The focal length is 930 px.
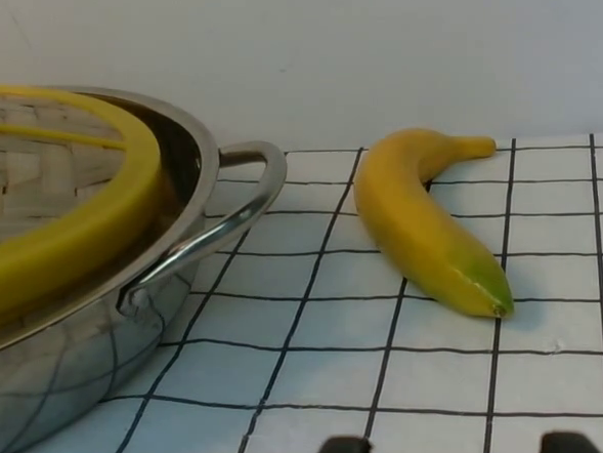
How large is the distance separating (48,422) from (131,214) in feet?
0.28

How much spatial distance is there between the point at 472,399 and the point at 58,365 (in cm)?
15.2

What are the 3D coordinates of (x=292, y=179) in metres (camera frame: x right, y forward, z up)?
(-0.005, 0.548, 0.027)

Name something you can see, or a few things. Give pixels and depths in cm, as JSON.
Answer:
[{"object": "pot", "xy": [52, 378], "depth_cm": 35.1}]

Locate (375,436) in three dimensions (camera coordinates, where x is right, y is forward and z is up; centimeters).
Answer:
(2.7, 34.2, -7.8)

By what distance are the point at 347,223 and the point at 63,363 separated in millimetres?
183

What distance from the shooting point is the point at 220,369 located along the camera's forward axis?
0.40 m

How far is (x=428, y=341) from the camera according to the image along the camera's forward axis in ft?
1.27

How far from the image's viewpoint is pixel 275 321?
420mm

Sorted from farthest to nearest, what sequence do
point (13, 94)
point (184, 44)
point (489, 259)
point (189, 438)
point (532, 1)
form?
point (184, 44)
point (532, 1)
point (13, 94)
point (489, 259)
point (189, 438)

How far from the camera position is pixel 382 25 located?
1.754 feet

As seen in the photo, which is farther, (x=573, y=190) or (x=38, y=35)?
(x=38, y=35)

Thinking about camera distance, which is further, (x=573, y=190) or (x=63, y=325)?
(x=573, y=190)

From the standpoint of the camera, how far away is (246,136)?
1.949 feet

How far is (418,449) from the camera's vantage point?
1.082 feet

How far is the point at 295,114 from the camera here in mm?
579

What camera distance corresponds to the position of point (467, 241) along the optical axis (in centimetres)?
40.4

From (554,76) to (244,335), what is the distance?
0.25 meters
